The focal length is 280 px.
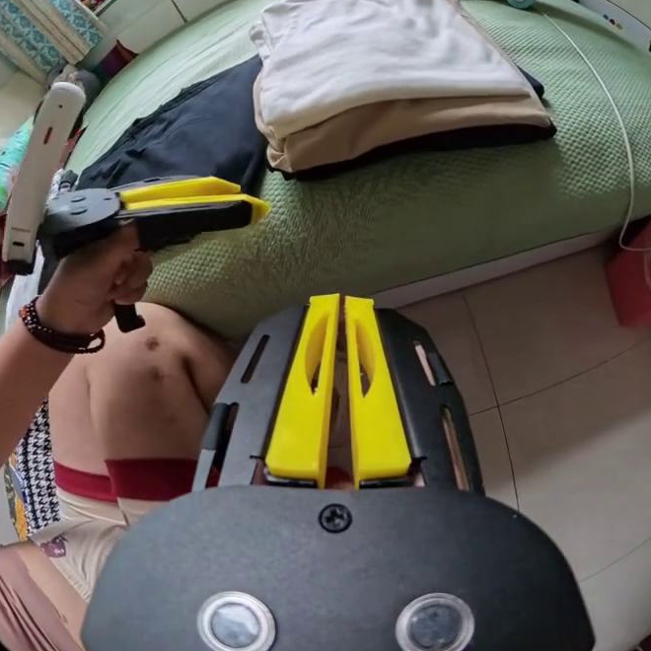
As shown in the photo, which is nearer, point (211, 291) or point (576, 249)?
point (211, 291)

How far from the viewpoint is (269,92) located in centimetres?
18.4

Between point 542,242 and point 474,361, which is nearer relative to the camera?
point 542,242

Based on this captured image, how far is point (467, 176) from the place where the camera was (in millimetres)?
217

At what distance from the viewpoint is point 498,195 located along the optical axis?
21.8 centimetres

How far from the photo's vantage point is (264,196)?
0.875 ft

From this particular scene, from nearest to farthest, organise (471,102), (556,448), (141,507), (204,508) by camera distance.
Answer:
(204,508) < (471,102) < (141,507) < (556,448)

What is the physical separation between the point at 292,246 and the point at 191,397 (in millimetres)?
214

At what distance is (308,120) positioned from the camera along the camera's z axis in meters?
0.177

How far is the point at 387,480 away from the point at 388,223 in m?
0.236

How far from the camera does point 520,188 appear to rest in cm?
21.0

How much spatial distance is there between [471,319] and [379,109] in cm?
57.6

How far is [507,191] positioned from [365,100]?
0.165m

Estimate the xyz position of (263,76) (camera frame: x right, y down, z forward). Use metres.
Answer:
(-0.066, -0.241, 0.200)

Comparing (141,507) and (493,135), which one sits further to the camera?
(141,507)

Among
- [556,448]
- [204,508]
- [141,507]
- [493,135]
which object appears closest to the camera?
[204,508]

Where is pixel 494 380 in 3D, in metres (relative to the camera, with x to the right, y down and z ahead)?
(0.404, 0.137, 0.579)

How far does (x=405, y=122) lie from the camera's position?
0.171m

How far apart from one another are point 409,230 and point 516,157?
5.39 inches

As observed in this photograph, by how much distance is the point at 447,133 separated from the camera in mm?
180

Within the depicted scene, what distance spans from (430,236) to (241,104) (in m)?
0.341

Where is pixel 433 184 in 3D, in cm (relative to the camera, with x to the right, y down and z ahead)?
(10.1, -13.2, 22.7)

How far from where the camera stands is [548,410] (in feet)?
1.697
